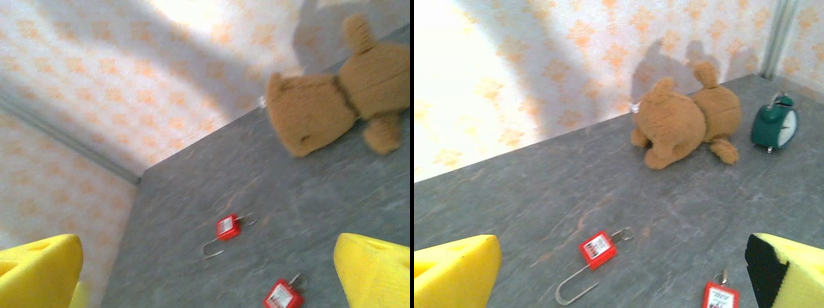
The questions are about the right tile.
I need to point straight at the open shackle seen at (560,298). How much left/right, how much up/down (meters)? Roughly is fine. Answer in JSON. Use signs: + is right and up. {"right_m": -0.08, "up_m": -0.26}
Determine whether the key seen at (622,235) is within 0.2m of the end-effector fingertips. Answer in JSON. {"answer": false}
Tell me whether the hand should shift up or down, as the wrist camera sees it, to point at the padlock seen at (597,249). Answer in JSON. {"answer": "down"}
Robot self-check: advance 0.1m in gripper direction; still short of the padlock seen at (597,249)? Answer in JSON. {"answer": true}
